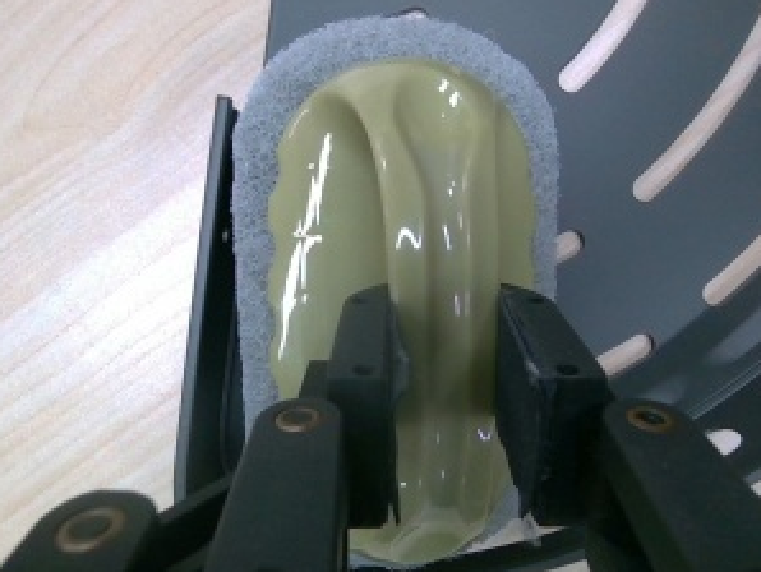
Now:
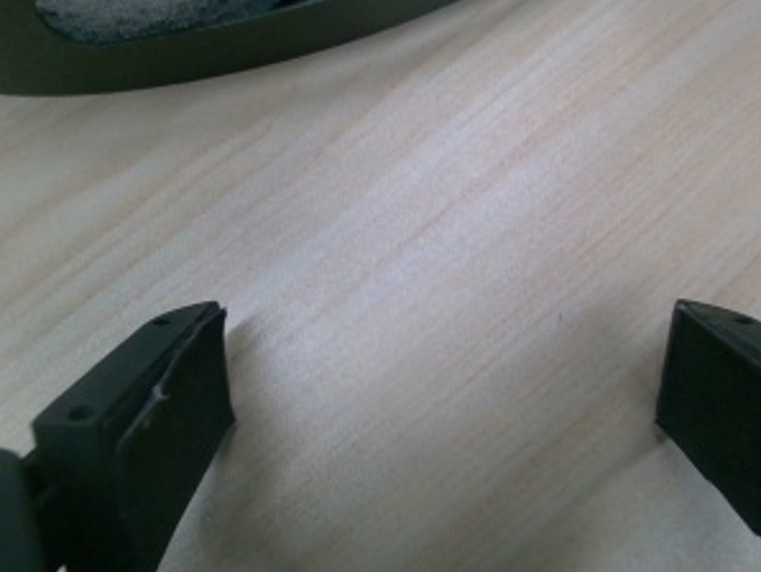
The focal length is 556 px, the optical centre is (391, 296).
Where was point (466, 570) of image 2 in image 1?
out of view
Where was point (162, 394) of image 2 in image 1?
on the gripper
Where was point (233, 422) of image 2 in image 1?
out of view
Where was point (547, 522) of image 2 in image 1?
out of view
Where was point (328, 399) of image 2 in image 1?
out of view
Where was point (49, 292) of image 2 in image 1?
out of view
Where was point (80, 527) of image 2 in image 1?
on the gripper
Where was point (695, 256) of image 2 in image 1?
out of view
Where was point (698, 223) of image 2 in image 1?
out of view
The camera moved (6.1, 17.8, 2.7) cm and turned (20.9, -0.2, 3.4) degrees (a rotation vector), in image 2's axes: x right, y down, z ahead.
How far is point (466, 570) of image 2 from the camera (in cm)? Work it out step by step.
Same point in image 1: out of view, so can't triangulate
Depth by eye ≈ 9.7 cm
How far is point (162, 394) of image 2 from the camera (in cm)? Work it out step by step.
Same point in image 1: it moves with the camera, so can't triangulate
Depth by eye ≈ 6.9 cm
